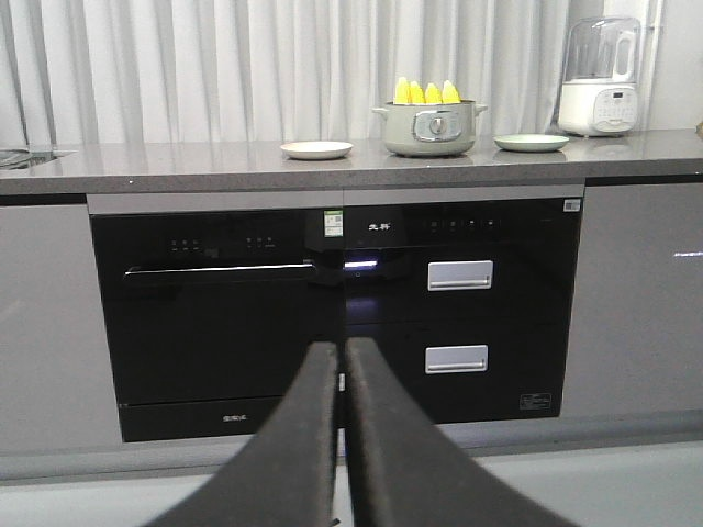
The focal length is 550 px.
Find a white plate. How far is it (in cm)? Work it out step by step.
Position in the image: (303, 148)
Endpoints: (282, 149), (349, 149)
Size in pixels = 349 - 282 = 67 px
Physical size ~ 17.2 cm
Depth = focal length * physical size / size in pixels = 550 * 17.2 / 67 = 141.2 cm
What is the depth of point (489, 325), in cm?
140.9
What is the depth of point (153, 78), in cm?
176.9
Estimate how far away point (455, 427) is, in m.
1.50
